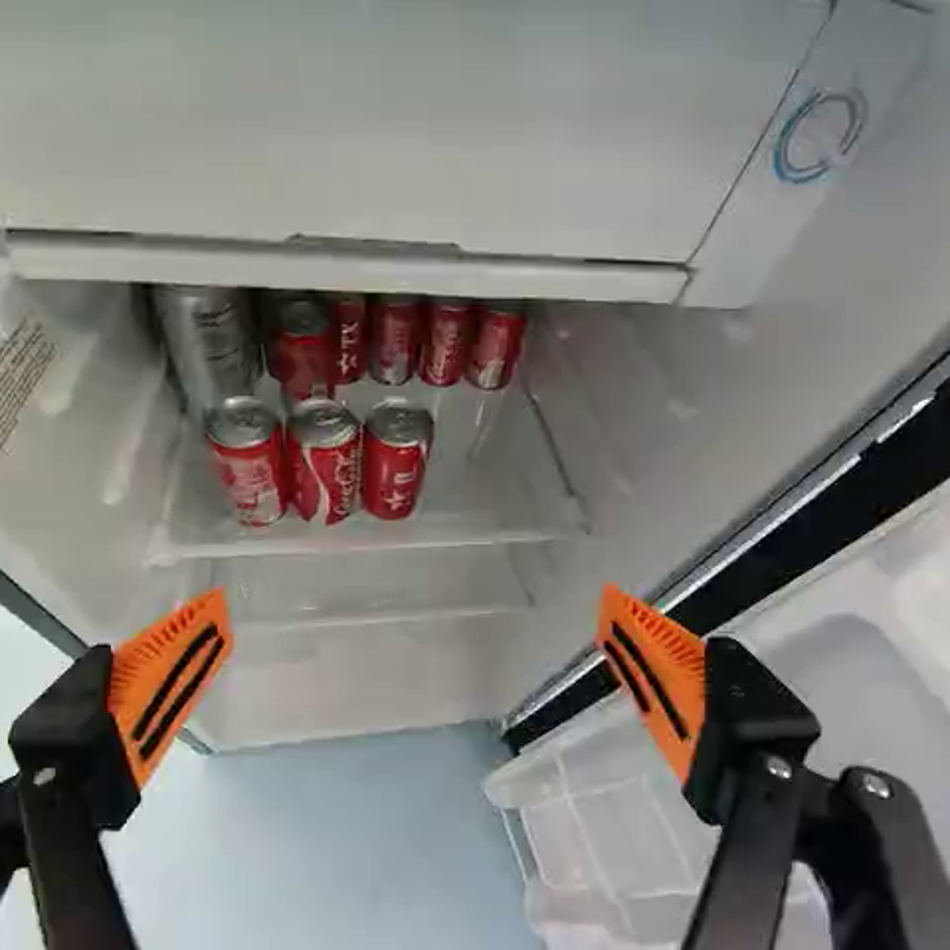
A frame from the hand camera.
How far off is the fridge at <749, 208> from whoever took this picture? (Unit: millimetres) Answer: The depth is 228 mm.
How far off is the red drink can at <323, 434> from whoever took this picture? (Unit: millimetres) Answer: The depth is 358 mm.
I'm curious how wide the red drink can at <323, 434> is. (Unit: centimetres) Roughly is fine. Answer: Looks like 5 cm.
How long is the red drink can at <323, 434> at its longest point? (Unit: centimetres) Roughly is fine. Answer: 11 cm or so.
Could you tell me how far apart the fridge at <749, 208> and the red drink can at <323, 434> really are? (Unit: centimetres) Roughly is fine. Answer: That's roughly 28 cm.
